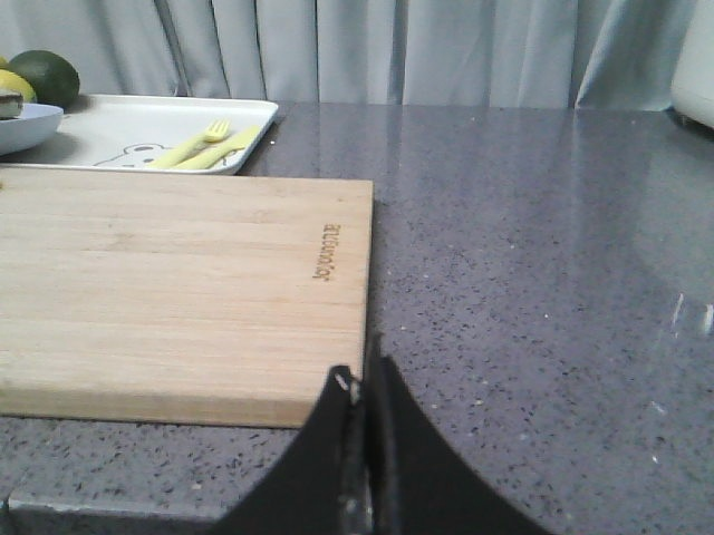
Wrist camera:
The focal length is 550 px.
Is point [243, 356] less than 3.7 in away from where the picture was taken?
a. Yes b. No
b.
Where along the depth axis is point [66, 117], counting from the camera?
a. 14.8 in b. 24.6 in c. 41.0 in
b.
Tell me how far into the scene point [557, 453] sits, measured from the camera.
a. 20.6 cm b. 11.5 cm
a.
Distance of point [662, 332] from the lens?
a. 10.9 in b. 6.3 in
a.
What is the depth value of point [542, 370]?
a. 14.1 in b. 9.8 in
b.
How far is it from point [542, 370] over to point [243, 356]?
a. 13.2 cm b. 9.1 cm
a.
